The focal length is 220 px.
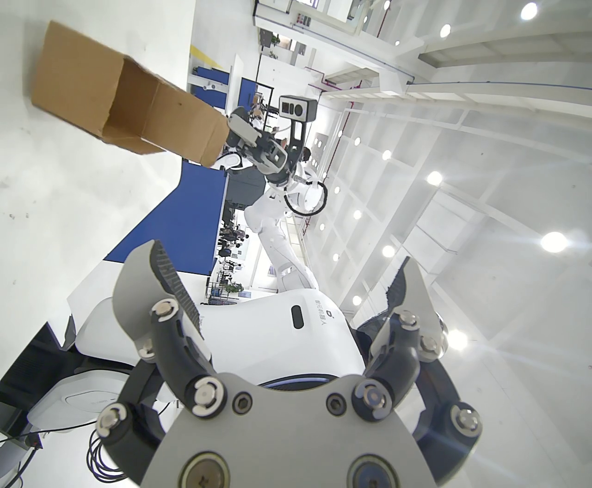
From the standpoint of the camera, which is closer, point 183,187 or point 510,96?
point 183,187

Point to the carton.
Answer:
(125, 106)

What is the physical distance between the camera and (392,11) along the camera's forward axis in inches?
201.83

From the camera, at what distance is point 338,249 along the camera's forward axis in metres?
7.246

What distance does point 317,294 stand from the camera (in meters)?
0.590

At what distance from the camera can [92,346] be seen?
0.411 m

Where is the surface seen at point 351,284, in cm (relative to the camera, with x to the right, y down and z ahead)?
(179.0, 98.7, 629.1)

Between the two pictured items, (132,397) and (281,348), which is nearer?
(132,397)

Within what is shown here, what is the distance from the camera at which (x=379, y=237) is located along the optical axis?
5.596 metres

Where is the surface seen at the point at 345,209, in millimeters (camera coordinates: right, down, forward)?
(1869, -1321, 7198)

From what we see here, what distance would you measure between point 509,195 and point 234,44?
5.754 metres

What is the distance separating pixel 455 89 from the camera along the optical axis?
12.337 ft

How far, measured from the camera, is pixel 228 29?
359.5 cm

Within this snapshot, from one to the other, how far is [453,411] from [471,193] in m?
5.347

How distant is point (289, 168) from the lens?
418mm

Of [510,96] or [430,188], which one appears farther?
[430,188]

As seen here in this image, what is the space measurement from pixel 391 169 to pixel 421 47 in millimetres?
2638

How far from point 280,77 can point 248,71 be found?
137.7 cm
